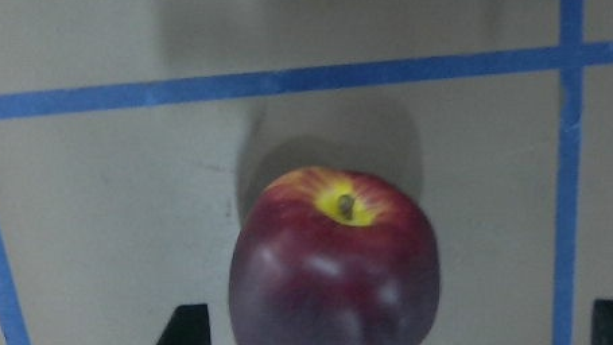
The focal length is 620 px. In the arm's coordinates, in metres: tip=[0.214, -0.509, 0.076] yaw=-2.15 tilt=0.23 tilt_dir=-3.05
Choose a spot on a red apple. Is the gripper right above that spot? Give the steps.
Red apple: at (334, 290)
Spot straight below the gripper: (369, 233)
Gap right in the image ≈ -0.013 m
Gap up in the image ≈ -0.012 m
Image right, in the arm's axes = (cos(yaw), sin(yaw)) = (cos(-2.15), sin(-2.15)) = (-0.547, -0.837)
Image up, in the arm's axes = (-sin(yaw), cos(yaw)) = (0.837, -0.547)
Move = gap right × image right + gap up × image up = -0.013 × (-0.547, -0.837) + (-0.012) × (0.837, -0.547) = (-0.003, 0.017) m
Goal = tip + move = (0.214, -0.509) + (-0.003, 0.017) = (0.211, -0.492) m
Distance to move = √((-0.003)² + 0.017²) = 0.017 m
Lined up (within 0.02 m)? 0.017 < 0.02, so yes
